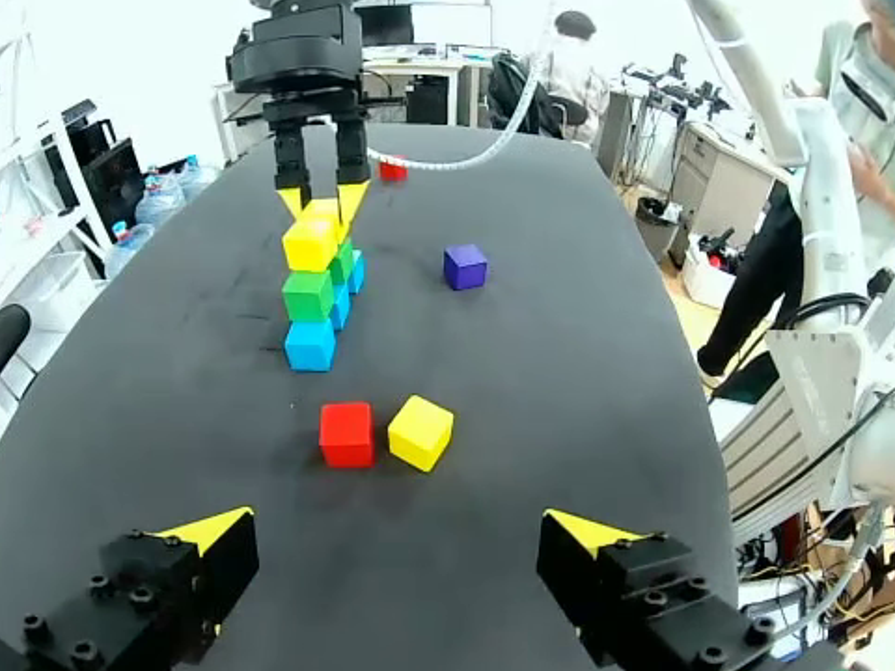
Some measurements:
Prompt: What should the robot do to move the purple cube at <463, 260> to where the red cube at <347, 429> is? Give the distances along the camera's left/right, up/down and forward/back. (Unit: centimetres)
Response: 9.1 cm to the left, 13.7 cm down, 10.4 cm back

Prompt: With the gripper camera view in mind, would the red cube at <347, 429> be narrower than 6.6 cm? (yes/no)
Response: yes

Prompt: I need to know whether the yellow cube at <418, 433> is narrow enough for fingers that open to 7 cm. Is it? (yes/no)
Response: yes

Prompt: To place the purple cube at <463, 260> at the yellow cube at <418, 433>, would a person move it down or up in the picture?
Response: down

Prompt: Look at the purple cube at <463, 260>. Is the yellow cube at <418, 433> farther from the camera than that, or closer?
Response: closer

